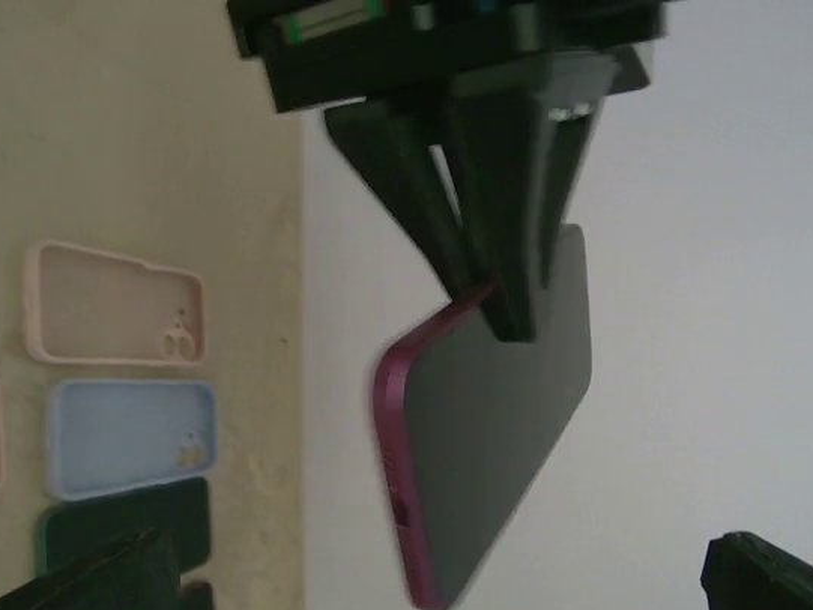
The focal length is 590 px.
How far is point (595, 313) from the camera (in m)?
0.559
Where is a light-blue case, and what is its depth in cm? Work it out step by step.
Position in the image: (119, 434)
Edges: (132, 380), (132, 489)
Size in pixels = 489 - 380 = 109 px
Actual size ≈ 7.6 cm
Distance from the camera = focal length · actual size / size in pixels = 590 · 7.6 / 109 = 41.1 cm
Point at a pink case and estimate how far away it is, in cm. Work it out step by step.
Position in the image: (98, 307)
Edges: (113, 365), (116, 253)
Size in pixels = √((116 - 113)² + (365 - 253)²) = 112 px
Actual size ≈ 7.9 cm
Distance from the camera = focal length · actual size / size in pixels = 590 · 7.9 / 112 = 41.6 cm
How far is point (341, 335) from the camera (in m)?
0.644
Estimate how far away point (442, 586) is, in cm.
13.7
